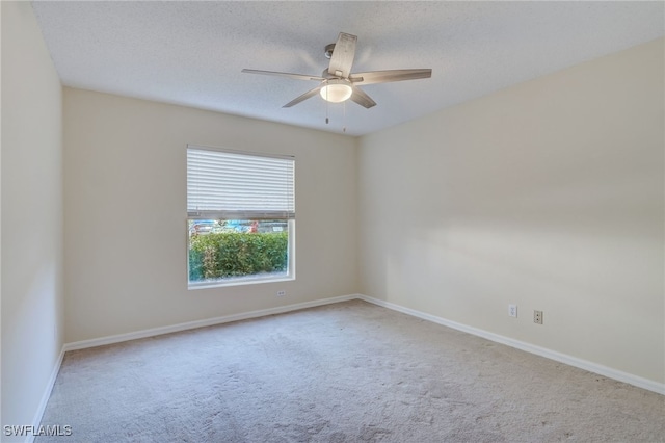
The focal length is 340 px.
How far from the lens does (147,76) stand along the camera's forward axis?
2.99 metres

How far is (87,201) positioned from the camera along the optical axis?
3.30 metres

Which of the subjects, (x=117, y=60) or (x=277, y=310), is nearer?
(x=117, y=60)

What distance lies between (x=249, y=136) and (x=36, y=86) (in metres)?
2.26

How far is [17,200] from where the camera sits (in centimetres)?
174

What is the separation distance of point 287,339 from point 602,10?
11.7ft

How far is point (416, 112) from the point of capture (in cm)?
401

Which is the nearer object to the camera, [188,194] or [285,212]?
[188,194]

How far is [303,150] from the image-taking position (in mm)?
4703

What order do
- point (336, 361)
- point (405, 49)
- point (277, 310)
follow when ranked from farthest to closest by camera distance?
point (277, 310)
point (336, 361)
point (405, 49)

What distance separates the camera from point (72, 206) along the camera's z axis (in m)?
3.23

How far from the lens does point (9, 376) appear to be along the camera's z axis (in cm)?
162

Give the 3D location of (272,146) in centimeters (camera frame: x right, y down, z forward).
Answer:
(-78, -99, 443)

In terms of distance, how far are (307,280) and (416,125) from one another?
8.27ft

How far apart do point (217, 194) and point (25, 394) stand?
2580mm

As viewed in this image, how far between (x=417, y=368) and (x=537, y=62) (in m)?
2.69

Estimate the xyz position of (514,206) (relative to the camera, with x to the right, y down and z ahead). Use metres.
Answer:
(1.76, -0.15, 3.25)

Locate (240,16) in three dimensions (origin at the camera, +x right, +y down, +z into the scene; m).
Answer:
(-0.58, -1.29, 2.12)

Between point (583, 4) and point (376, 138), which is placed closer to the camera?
point (583, 4)

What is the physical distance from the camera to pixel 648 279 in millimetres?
2451

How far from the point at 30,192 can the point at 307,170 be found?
313 cm

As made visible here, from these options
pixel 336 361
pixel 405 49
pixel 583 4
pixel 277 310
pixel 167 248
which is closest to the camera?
pixel 583 4

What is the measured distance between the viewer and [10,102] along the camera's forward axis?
5.42 feet
